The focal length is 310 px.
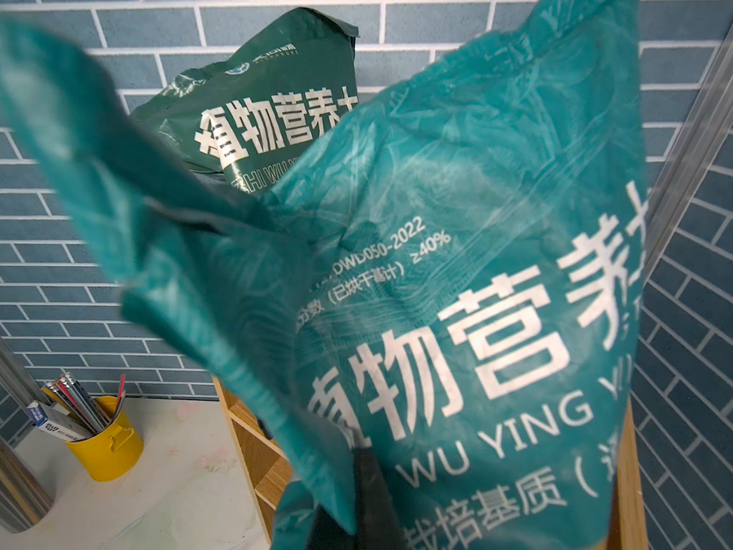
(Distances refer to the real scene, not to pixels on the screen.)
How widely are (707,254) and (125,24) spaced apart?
80.7 cm

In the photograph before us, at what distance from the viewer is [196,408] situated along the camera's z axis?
682mm

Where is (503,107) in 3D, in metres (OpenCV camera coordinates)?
(0.043, -0.049, 0.103)

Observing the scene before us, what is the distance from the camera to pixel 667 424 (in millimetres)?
497

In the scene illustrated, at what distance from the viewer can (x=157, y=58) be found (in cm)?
38.4

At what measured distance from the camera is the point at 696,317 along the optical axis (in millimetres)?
465

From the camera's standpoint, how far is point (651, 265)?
1.742ft

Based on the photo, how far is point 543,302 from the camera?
0.10 m

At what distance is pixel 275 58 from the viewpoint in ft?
0.75

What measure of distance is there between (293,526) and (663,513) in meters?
0.69

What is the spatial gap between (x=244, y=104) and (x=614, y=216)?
8.08 inches

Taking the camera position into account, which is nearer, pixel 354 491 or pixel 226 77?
pixel 354 491

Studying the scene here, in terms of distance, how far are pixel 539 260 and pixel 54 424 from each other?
2.280ft

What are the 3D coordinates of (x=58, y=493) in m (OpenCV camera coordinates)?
(-0.572, 0.378, 0.520)

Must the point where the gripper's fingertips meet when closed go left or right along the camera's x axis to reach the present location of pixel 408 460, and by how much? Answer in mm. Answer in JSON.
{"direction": "right", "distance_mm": 18}

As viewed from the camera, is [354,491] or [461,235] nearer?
[354,491]

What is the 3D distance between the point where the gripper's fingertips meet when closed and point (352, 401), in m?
0.02

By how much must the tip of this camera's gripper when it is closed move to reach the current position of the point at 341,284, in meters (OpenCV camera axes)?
(-0.003, -0.050, 0.012)

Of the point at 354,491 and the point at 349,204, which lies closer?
the point at 354,491

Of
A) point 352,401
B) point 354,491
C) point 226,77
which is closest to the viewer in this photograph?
point 354,491

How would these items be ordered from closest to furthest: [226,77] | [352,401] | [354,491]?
[354,491] → [352,401] → [226,77]

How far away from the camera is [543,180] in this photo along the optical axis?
0.10 meters

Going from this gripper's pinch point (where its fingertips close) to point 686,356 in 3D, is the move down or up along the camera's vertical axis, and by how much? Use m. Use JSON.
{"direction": "down", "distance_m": 0.057}

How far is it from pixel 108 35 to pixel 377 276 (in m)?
0.50

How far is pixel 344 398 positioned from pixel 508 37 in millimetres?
127

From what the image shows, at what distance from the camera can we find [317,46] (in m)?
0.26

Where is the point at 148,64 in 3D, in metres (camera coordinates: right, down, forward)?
(-0.283, -0.253, 0.386)
